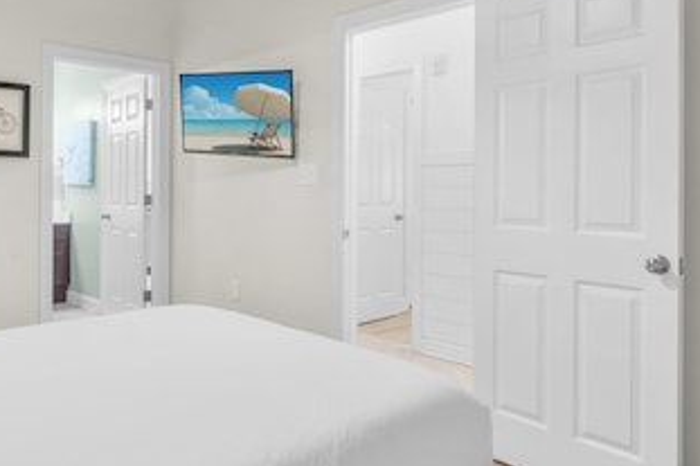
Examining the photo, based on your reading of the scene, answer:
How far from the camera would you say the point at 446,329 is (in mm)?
4616

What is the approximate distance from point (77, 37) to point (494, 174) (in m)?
2.85

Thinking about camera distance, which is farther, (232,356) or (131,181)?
(131,181)

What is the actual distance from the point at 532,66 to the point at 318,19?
55.7 inches

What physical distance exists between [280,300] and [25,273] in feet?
5.36

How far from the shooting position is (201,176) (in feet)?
14.0

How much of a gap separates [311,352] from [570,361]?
3.89 feet

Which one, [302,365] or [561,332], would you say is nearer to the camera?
[302,365]

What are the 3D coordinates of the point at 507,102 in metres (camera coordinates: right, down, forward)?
(0.64, -0.56, 2.72)

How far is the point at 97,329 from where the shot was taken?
2.02 m

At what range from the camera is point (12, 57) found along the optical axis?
139 inches

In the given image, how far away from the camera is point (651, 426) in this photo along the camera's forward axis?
238 cm

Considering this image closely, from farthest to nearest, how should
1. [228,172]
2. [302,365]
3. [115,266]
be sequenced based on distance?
[115,266] > [228,172] > [302,365]

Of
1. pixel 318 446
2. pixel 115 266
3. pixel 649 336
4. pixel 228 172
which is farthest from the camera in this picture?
pixel 115 266

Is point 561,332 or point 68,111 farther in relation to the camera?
point 68,111

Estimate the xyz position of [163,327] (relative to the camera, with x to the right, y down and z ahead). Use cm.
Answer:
(-66, 33, 210)

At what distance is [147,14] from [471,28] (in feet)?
7.79

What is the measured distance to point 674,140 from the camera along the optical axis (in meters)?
2.28

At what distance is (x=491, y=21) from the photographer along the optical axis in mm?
2730

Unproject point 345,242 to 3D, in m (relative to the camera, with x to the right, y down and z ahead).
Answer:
(-0.05, 0.04, 3.51)

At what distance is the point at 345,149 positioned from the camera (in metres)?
3.50

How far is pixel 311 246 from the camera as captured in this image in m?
3.67

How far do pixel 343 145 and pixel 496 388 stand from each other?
4.88ft
